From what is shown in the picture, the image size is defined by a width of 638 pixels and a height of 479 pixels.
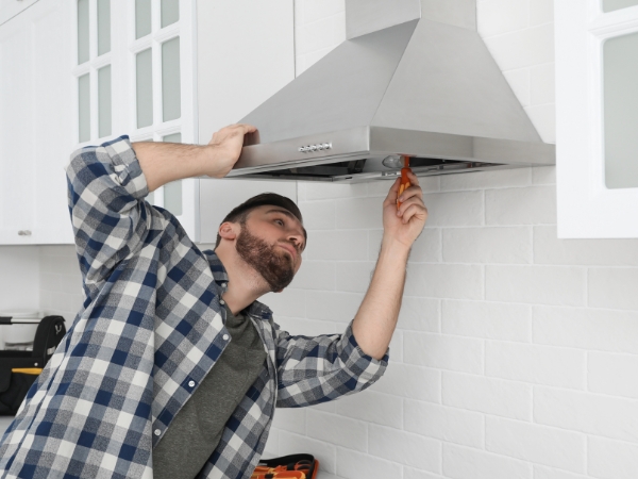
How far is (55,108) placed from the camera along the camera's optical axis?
2493 mm

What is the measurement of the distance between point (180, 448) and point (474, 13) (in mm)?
1181

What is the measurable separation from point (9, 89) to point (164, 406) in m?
1.86

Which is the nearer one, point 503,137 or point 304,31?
point 503,137

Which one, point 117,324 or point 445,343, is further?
point 445,343

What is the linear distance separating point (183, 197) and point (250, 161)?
20.7 inches

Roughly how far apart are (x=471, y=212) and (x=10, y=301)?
260 centimetres

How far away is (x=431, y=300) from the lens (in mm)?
1774

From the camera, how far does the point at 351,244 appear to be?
198cm

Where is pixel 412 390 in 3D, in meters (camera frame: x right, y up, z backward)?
(0.24, -0.38, -1.82)

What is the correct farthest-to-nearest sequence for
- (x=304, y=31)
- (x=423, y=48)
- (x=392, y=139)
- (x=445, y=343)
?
(x=304, y=31), (x=445, y=343), (x=423, y=48), (x=392, y=139)

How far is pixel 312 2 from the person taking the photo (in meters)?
2.07

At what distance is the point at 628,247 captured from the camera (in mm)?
1415

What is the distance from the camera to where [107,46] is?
2.19 m

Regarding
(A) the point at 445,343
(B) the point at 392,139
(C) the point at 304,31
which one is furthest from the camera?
(C) the point at 304,31

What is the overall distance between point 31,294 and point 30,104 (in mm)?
1232

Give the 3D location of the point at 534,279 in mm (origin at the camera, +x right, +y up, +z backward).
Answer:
(471, -87, -1572)

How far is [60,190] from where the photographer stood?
2.50 m

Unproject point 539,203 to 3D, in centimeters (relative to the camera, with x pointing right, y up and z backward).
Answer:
(48, 8, -155)

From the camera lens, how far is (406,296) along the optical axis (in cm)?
183

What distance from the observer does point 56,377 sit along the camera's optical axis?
1.41m

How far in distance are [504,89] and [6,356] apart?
217 centimetres

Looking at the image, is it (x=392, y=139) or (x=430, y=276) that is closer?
(x=392, y=139)
